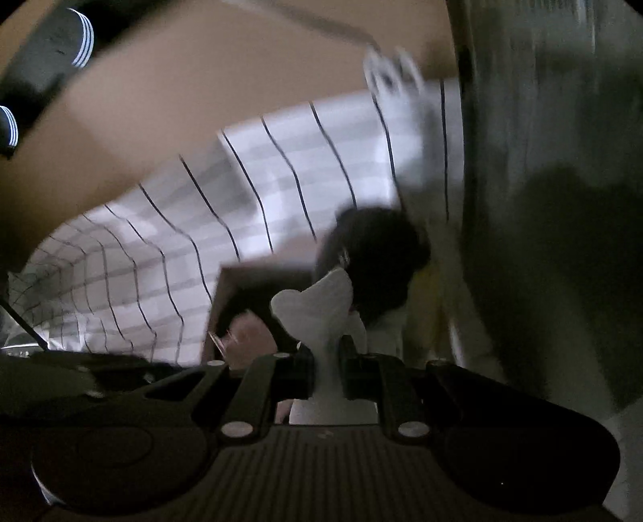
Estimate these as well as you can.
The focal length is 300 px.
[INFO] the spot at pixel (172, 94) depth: 8 inches
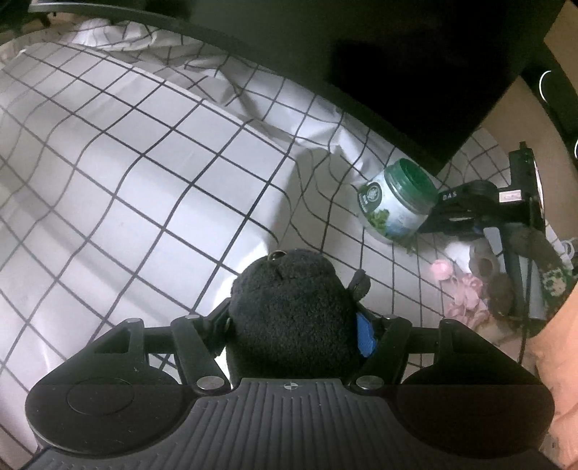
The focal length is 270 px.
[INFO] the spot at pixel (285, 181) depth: 9 inches
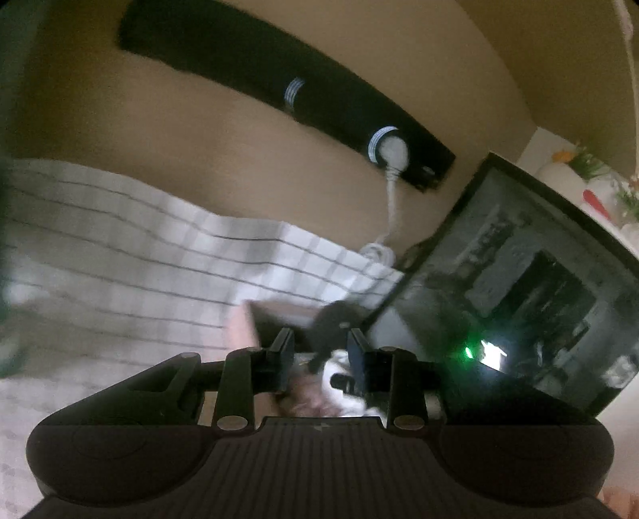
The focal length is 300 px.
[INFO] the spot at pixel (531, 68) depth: 13 inches
